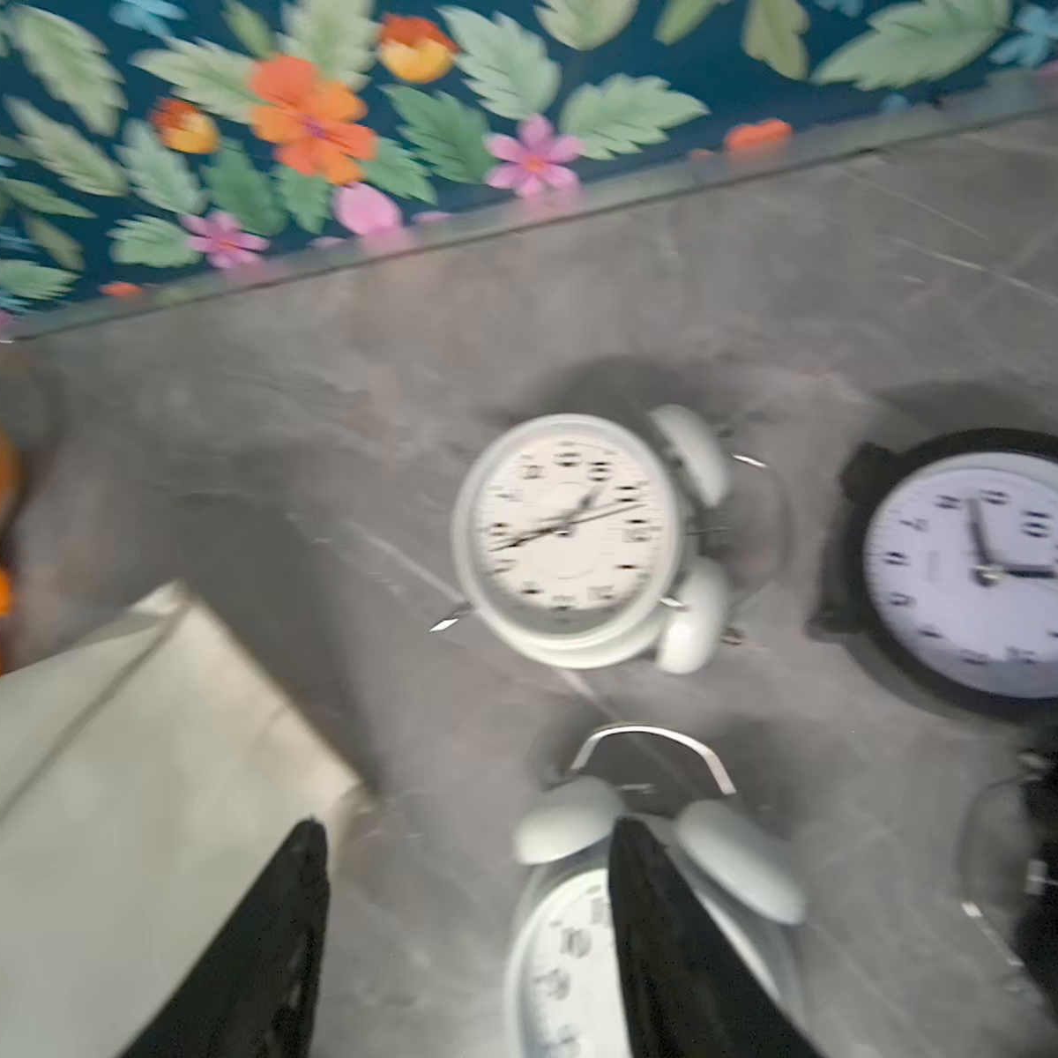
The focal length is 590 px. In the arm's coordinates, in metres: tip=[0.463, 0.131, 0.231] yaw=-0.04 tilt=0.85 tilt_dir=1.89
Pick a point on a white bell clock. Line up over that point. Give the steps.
White bell clock: at (571, 535)
Where the gripper would land: (615, 771)
Error right in the picture ≈ -0.007 m
Error up in the picture ≈ 0.096 m
Picture right, in the arm's axes = (cos(yaw), sin(yaw)) = (cos(-0.04), sin(-0.04)) = (0.999, -0.040)
Picture up, in the arm's axes = (-sin(yaw), cos(yaw)) = (0.040, 0.999)
Move = error right × picture right + error up × picture up = -0.007 × (0.999, -0.040) + 0.096 × (0.040, 0.999) = (-0.003, 0.096) m
Target = tip + move = (0.463, 0.131) + (-0.003, 0.096) = (0.460, 0.227) m
Distance to move = √((-0.003)² + 0.096²) = 0.096 m
Lined up before the move (within 0.02 m)? 0.096 ≥ 0.02, so no
